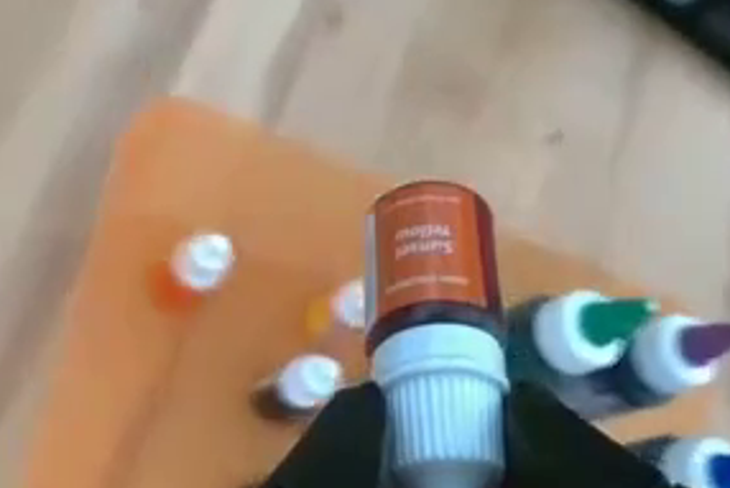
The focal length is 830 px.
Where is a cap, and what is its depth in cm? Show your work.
Position in the image: (312, 376)
Edges: (276, 381), (340, 381)
Apparent size = 340 - 276 = 64 px
Physical size ≈ 2.2 cm
Depth = focal length · physical size / apparent size = 830 · 2.2 / 64 = 28.5 cm
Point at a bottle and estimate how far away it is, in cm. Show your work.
Position in the image: (432, 238)
Edges: (373, 376), (502, 366)
Apparent size = √((502 - 373)² + (376 - 366)²) = 129 px
Physical size ≈ 1.5 cm
Depth = focal length · physical size / apparent size = 830 · 1.5 / 129 = 9.7 cm
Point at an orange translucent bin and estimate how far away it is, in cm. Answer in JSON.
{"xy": [154, 445], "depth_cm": 28.3}
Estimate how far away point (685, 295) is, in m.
0.449
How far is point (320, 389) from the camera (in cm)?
27.8
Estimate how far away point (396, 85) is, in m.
0.392
